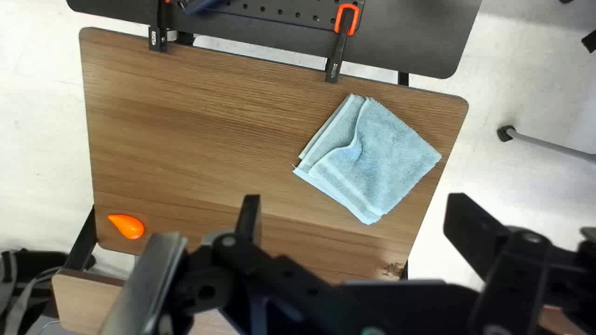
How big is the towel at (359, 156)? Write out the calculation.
Actual size ≈ 18.3 cm
Edge pixels: (322, 126), (407, 194)
Apparent size = √((407 − 322)² + (194 − 126)²) = 109 px
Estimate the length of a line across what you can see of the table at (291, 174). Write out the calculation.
Actual size ≈ 62.5 cm
Edge pixels: (88, 136), (430, 200)
Apparent size = √((430 − 88)² + (200 − 136)²) = 348 px
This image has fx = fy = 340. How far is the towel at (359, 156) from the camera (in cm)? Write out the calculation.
Distance = focal length × actual size ÷ apparent size = 340 × 18.3 ÷ 109 = 57.1 cm
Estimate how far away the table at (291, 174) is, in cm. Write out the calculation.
Distance = focal length × actual size ÷ apparent size = 340 × 62.5 ÷ 348 = 61.1 cm
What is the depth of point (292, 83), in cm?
54.3
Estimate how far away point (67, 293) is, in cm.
77.6
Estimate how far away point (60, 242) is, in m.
1.545
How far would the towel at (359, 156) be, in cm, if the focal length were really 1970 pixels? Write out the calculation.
Distance = focal length × actual size ÷ apparent size = 1970 × 18.3 ÷ 109 = 330.7 cm
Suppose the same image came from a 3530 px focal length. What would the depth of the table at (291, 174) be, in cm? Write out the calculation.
Distance = focal length × actual size ÷ apparent size = 3530 × 62.5 ÷ 348 = 634.0 cm
